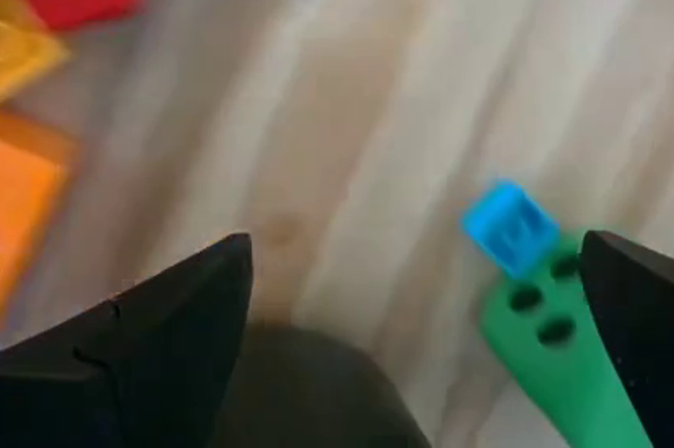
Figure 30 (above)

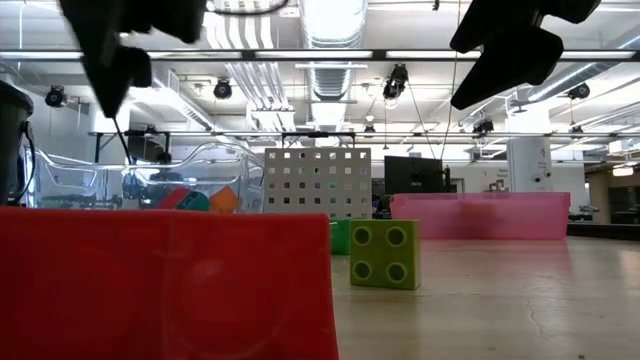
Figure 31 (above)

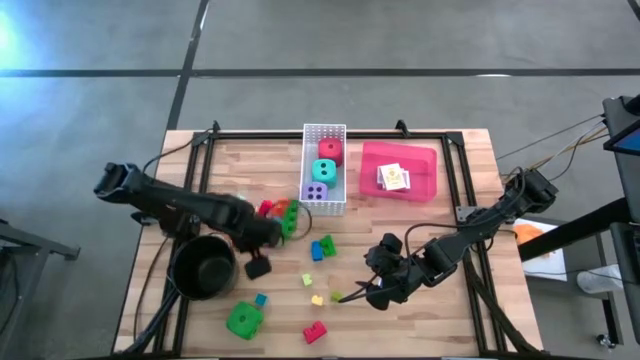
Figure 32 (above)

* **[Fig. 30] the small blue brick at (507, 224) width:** 4.1cm
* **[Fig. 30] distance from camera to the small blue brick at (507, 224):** 24.3cm
